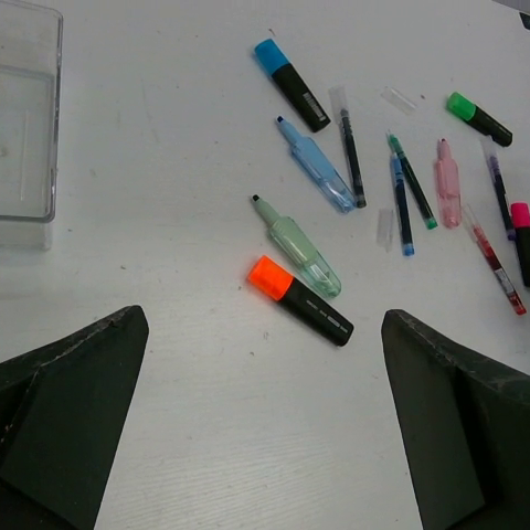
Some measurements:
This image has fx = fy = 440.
lateral gap from the fingertips to the blue-capped highlighter near (306, 151) (inches): 1.2 right
the pale green tapered highlighter near (284, 231) lateral offset relative to the gripper (inches): 0.4 right
the orange cap from gripper fingertips (inches): 8.4
fingers to the blue-capped highlighter near (306, 151) forward along the tool axis (inches): 10.8
